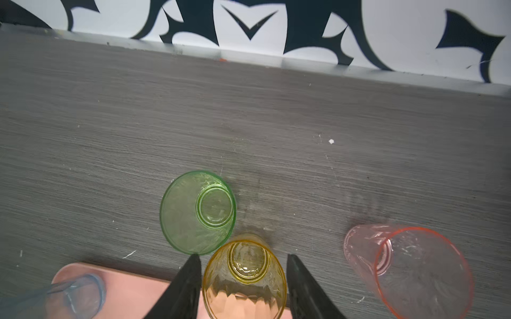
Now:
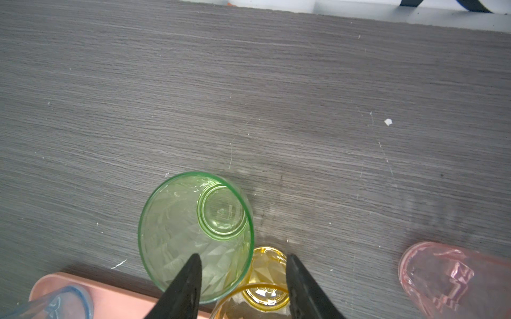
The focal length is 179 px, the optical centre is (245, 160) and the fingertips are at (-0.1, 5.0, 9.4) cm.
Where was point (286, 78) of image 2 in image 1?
[261, 111]
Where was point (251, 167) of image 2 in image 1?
[236, 174]
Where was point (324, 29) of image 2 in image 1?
[286, 79]
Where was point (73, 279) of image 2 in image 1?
[91, 267]
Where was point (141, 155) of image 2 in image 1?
[152, 165]
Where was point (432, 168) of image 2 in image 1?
[361, 172]
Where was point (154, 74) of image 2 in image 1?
[164, 106]
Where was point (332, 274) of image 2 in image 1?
[296, 252]
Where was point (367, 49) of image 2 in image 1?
[315, 93]
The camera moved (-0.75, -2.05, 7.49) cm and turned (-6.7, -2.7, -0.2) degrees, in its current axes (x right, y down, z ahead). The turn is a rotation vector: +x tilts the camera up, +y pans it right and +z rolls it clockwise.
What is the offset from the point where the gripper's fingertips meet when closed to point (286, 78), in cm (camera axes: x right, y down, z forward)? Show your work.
In image 1: (261, 111)
Lens distortion: small, but non-square pixels can throw off triangulation
Depth by eye: about 21.3 cm
Right of the camera: about 4.9 cm
Down from the camera: about -9.2 cm
From the fingertips = (right, down, depth) - fingertips = (4.9, -9.2, 21.3) - (-0.1, 5.0, 9.4) = (5.0, -14.2, 11.9) cm
Between the fingers? no
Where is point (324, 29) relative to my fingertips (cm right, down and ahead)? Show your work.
In image 1: (286, 79)
Lens distortion: small
With the camera's turn undone = (286, 79) rotated by (6.7, 2.7, 0.2) degrees = (298, 51)
Shift in x = 298 - 324 = -26 px
Pixels from centre = 298 - 245 = 53 px
Depth = (focal length * move right - pixels from centre * move ahead) / shift = (179 * (-0.75) - 53 * 7.49) / (-26) = (-134.25 - 396.97) / (-26) = -531.22 / (-26) = 20.4 cm
Right of the camera: about 9.0 cm
Down from the camera: about -14.1 cm
From the fingertips = (right, down, depth) - fingertips = (9.0, -14.1, 20.4) - (-0.1, 5.0, 9.4) = (9.1, -19.1, 11.0) cm
Between the fingers? no
